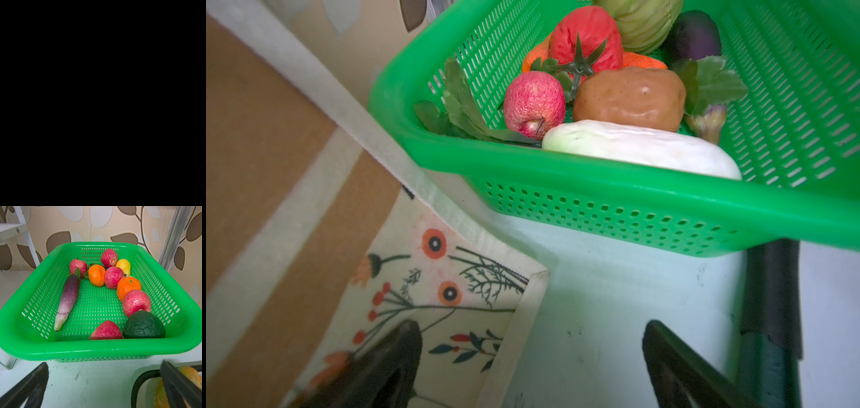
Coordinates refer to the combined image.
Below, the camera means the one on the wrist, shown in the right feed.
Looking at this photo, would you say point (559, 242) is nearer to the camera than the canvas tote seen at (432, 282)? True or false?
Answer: false
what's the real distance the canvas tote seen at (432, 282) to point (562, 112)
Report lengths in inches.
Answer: It's about 6.1 inches.
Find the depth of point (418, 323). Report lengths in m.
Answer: Depth: 0.106 metres.
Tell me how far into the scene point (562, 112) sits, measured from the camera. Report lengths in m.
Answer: Approximately 0.195 metres.
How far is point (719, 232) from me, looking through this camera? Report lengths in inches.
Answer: Maybe 4.4 inches.
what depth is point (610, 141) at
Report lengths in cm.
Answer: Close to 14.8 centimetres.
